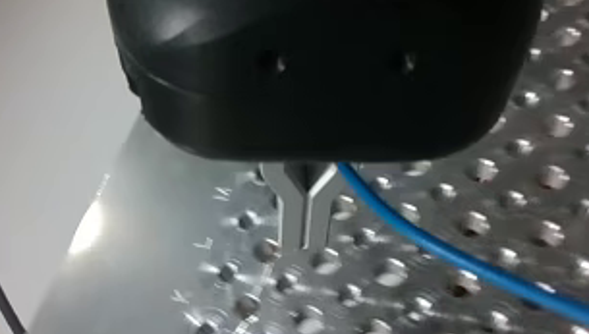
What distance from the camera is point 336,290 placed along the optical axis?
0.584 feet

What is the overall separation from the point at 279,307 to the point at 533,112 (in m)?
0.106

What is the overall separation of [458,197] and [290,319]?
0.214ft

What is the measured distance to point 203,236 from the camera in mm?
198

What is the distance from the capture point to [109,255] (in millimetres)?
201

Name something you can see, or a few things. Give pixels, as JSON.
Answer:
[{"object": "blue cable", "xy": [470, 267]}]

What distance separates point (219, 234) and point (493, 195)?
0.292 ft

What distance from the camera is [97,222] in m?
0.210

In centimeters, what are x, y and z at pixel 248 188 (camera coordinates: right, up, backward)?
(-1.6, -0.7, -20.6)

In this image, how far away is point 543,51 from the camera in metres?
0.215

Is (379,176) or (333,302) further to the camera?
(379,176)

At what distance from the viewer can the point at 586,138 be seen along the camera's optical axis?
191 mm

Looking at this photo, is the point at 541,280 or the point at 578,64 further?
the point at 578,64

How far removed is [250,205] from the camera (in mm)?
202

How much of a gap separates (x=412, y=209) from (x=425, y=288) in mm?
27

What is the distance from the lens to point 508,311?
0.165m

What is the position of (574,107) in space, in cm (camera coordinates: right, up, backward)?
(9.1, 1.9, -19.9)
